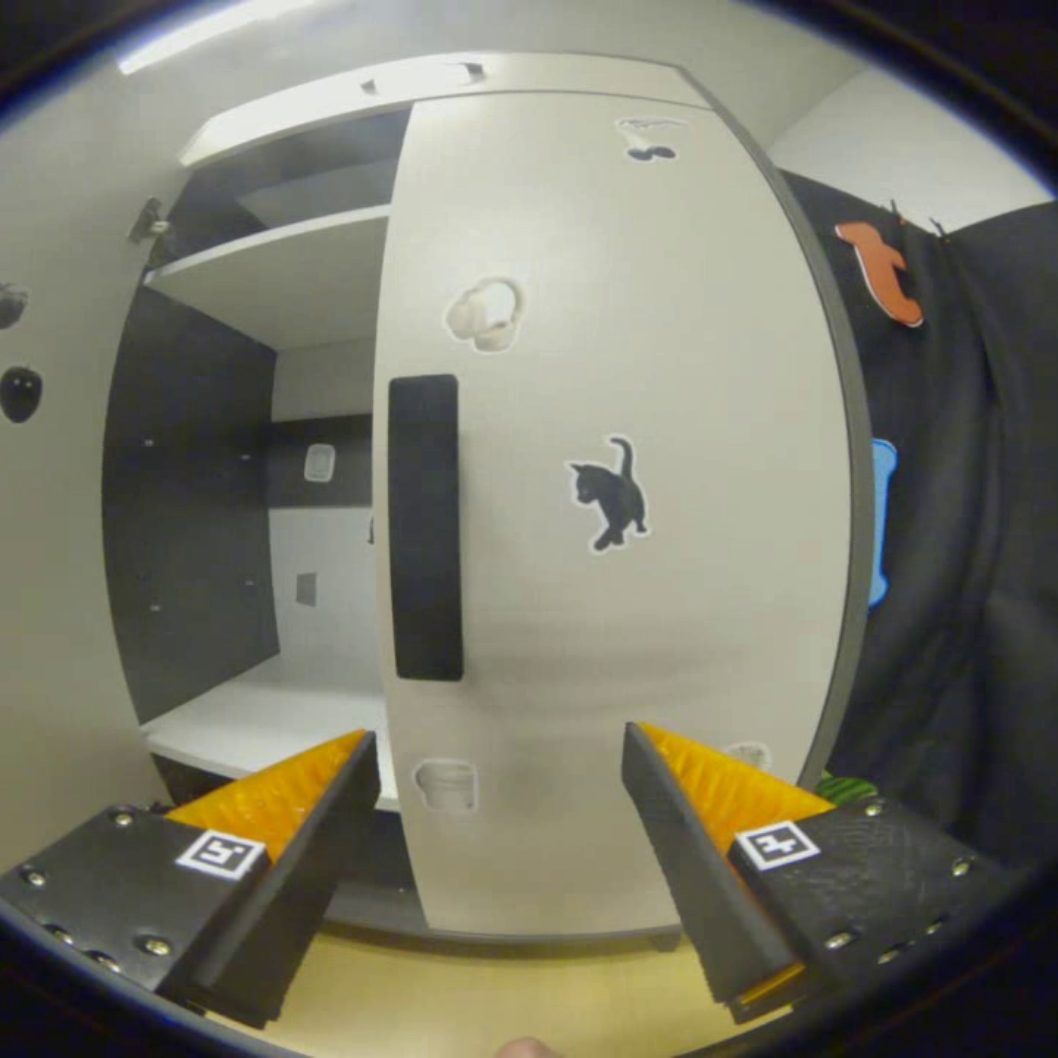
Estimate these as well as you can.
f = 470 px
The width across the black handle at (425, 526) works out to 0.030 metres.
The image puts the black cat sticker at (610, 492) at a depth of 0.211 metres.
